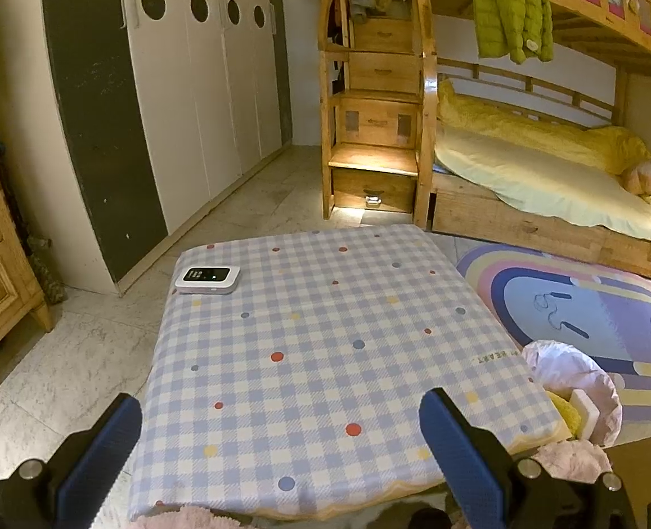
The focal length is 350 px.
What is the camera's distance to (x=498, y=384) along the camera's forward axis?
0.35 meters

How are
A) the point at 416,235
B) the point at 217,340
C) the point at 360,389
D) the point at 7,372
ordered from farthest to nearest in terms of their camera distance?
1. the point at 7,372
2. the point at 416,235
3. the point at 217,340
4. the point at 360,389

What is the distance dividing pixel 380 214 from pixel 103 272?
126.8cm

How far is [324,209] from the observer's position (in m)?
1.65

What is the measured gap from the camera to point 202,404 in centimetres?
32.6

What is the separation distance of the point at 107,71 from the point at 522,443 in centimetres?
140.5

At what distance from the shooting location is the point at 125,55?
945 millimetres

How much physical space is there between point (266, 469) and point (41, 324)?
1196 mm

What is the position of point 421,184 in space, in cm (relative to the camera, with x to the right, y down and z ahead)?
(42.3, -35.2, 146.0)

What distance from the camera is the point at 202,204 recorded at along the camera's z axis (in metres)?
1.66

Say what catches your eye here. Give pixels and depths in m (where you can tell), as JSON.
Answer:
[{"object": "pale pink bag", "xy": [573, 383]}, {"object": "bunk bed", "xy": [534, 169], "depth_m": 1.377}, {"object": "blue checked cloth", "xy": [309, 349], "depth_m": 0.398}, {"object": "lit screen", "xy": [208, 276], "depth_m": 0.500}, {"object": "wardrobe", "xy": [191, 79], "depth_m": 1.369}]

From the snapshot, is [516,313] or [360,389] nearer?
[360,389]

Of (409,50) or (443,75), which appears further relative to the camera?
(443,75)

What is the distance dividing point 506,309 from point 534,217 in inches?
21.70

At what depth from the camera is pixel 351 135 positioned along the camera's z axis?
174.6cm

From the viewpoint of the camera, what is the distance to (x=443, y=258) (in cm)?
58.6

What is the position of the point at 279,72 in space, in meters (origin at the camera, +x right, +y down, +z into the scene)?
(-0.300, -1.487, 2.373)

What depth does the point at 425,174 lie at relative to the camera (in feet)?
4.68
